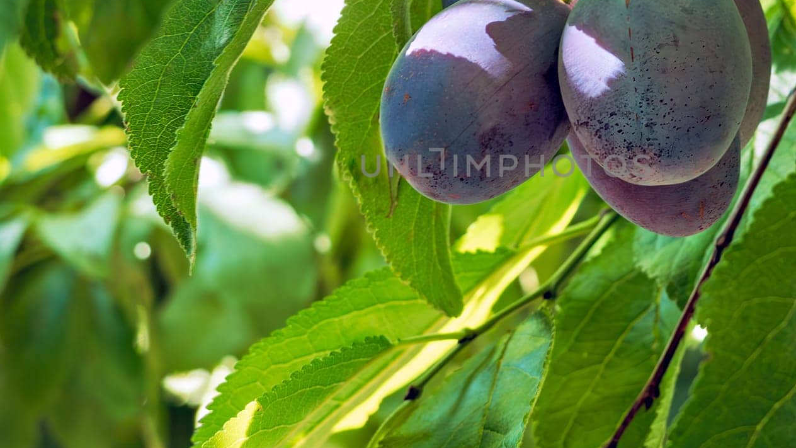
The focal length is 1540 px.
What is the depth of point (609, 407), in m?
0.41
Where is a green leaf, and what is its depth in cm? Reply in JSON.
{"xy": [201, 55], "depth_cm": 33.6}
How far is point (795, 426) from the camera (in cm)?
27.4
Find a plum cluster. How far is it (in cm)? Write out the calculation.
Location: (587, 79)
Edge pixels: (384, 88), (768, 73)
Apparent size = √((768 - 384)² + (88 - 73)²) = 384 px
True size ≈ 7.9 cm
Depth = focal length · true size / apparent size = 1540 · 7.9 / 384 = 31.7 cm
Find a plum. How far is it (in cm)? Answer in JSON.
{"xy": [656, 72], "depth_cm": 29.9}
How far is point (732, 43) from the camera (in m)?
0.30
